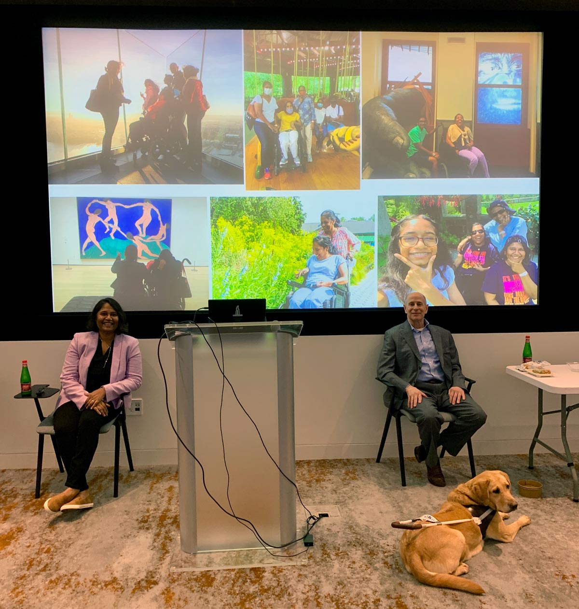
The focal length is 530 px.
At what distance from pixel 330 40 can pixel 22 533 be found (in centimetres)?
367

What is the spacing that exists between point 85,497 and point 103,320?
1097 mm

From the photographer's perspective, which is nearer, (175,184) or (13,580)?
(13,580)

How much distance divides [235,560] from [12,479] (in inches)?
77.0

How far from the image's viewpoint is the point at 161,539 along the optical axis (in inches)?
108

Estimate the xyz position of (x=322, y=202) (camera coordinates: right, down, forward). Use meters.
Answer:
(0.24, -0.74, 3.82)

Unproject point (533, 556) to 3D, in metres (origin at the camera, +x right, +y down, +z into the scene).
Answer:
(1.18, 1.22, 2.54)

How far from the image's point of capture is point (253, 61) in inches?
146

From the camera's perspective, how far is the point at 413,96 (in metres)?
3.80

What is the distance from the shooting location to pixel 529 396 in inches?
156

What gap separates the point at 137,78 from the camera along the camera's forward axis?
12.1 ft

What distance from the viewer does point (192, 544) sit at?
2.50m

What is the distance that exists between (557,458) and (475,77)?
285 centimetres

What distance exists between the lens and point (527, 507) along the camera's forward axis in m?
3.06

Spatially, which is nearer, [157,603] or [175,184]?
[157,603]

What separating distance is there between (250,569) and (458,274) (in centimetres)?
251

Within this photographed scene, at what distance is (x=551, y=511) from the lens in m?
3.01

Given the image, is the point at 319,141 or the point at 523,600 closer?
the point at 523,600

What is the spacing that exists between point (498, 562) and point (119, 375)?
243 centimetres

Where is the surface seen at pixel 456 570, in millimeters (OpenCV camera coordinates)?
(748, 1189, 2348)

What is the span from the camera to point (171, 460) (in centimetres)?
381
